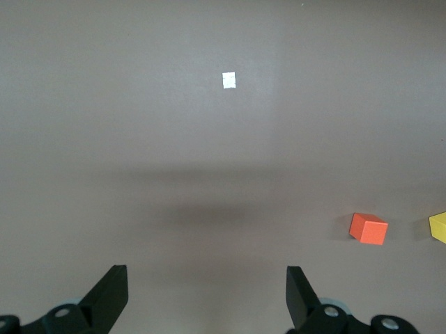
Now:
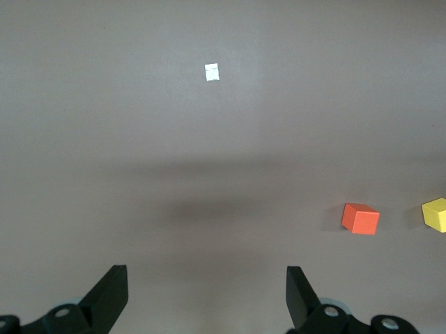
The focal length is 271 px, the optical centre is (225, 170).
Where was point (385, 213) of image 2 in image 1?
[393, 224]
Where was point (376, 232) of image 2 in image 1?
[384, 242]
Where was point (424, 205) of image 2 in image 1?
[431, 218]
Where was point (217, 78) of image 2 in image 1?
[234, 86]
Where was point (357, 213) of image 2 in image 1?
[366, 223]
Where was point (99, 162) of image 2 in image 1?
[114, 163]
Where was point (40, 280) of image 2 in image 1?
[50, 277]
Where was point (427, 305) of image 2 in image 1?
[432, 318]
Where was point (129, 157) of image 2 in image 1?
[145, 160]
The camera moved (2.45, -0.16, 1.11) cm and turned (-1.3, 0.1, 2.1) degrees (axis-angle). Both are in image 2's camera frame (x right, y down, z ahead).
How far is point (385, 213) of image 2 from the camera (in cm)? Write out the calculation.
Same point in image 1: (393, 224)
Lens distortion: small
With the camera's turn undone = (393, 224) rotated by (1.3, -0.1, -2.1) degrees = (393, 211)
Parallax in x = 393 - 385 = 8 px, too small to triangulate
Estimated depth ≈ 59.3 cm
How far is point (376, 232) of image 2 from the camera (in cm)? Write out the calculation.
Same point in image 1: (384, 242)
Lens distortion: small
With the camera's turn undone = (384, 242) rotated by (1.3, -0.1, -2.1) degrees = (385, 230)
Parallax in x = 385 - 376 = 9 px, too small to triangulate
Estimated depth ≈ 60.2 cm
